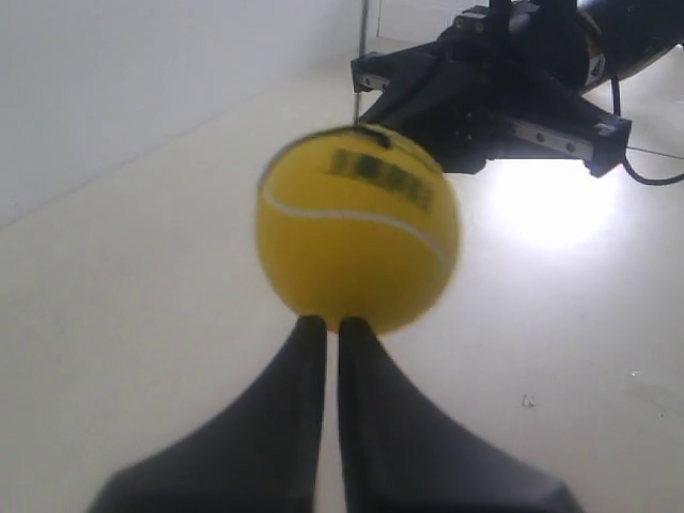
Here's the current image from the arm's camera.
how far between the spot at 410,346 and the ball at 358,231
Tell me briefly.

That's roughly 27.5 centimetres.

Tell me how far into the scene the ball at 358,231 sits, measured from the camera. Tell me briefly.

The ball at 358,231 sits about 12.9 centimetres away.

Of the spot at 211,232 and the spot at 679,305, which one is farther from the camera? Tell me briefly.

The farther one is the spot at 211,232.

The spot at 122,269 or the spot at 46,332, farther from camera? Tell me briefly.

Looks like the spot at 122,269.

Guess how far the spot at 613,363 is from the lens. Tell me briefly.

37.7 centimetres, roughly.

How far away does the spot at 410,346 sit from the point where this was shot? Tell me briefly.

Depth: 38.6 centimetres.

What is the distance between the spot at 211,232 and the spot at 122,269, measured point to point? Tell me briefly.

Close to 8.8 centimetres.

Guess how far the spot at 58,364 is from the lens. Tell me briefly.

I'd estimate 36.6 centimetres.

